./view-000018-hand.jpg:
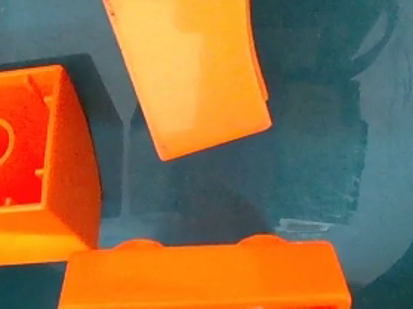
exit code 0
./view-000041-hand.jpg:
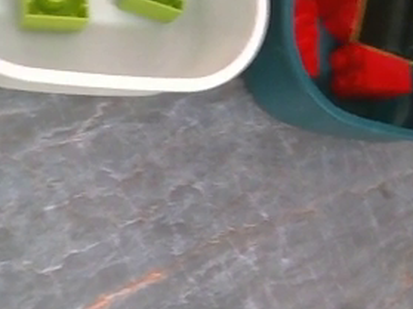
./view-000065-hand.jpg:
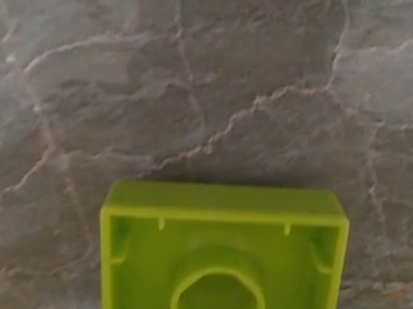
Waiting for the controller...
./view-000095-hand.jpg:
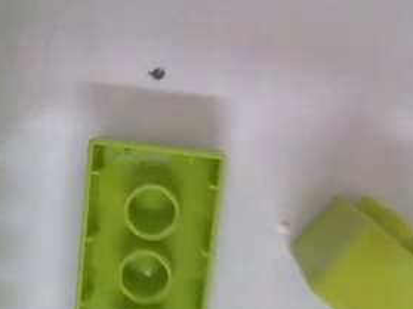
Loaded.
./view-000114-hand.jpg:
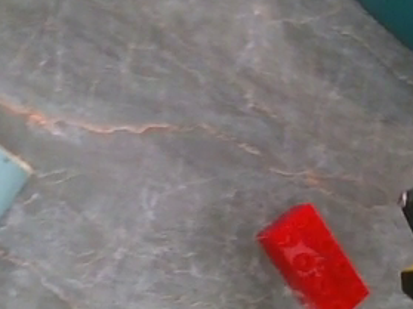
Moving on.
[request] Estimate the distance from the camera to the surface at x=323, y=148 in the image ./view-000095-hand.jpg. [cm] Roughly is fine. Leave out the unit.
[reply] 15
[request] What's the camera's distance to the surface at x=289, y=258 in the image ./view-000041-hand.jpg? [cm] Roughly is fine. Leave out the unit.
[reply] 36
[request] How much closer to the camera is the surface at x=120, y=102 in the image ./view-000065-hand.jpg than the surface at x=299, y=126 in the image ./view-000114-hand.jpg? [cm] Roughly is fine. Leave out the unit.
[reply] 27
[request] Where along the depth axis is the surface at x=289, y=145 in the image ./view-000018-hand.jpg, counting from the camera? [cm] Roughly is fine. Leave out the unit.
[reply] 13
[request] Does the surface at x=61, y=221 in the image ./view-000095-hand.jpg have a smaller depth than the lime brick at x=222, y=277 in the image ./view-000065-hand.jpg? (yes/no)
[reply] no
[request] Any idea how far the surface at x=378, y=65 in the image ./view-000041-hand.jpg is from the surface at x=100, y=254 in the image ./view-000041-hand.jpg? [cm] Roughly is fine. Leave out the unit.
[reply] 21
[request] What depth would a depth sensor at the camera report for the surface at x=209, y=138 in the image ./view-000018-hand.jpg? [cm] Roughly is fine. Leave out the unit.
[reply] 9
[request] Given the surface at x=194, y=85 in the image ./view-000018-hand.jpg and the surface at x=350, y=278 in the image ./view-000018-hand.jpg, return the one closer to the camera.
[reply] surface at x=194, y=85 in the image ./view-000018-hand.jpg
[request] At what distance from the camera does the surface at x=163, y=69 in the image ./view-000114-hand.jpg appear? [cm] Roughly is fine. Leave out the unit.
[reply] 33
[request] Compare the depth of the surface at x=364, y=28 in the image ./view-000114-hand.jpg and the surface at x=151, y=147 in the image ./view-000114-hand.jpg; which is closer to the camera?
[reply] surface at x=151, y=147 in the image ./view-000114-hand.jpg
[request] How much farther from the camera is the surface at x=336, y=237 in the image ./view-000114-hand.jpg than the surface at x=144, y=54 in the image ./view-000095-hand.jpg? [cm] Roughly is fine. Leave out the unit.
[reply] 21
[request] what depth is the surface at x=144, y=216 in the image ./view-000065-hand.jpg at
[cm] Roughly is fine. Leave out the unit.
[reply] 7
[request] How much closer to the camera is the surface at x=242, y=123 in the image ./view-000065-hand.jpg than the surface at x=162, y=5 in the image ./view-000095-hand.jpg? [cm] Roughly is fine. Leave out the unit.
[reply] 6
